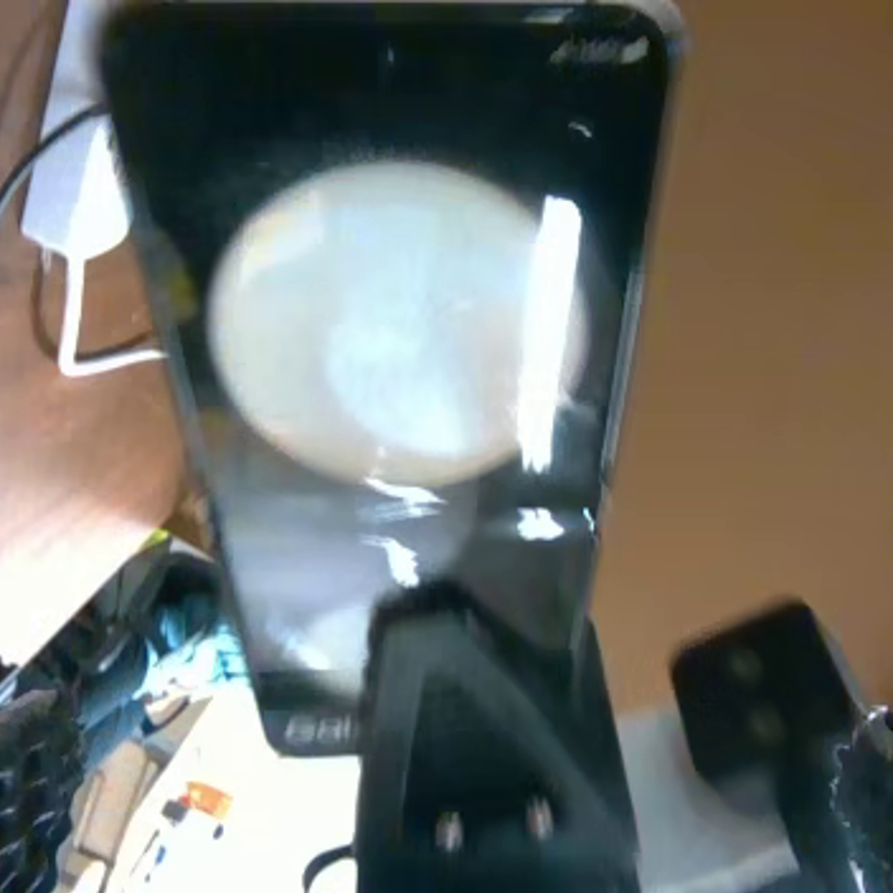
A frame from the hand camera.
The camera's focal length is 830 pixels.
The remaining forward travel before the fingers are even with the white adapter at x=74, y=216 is 0.31 metres.
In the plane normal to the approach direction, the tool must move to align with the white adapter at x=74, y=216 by 0.18 metres left and 0.01 metres up.
